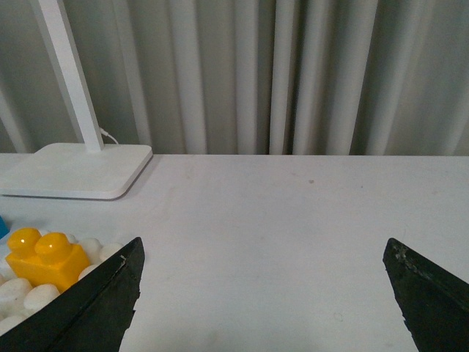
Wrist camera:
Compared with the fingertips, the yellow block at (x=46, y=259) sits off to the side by seventeen centimetres to the left.
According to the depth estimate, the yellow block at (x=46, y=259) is twenty-five centimetres from the camera.
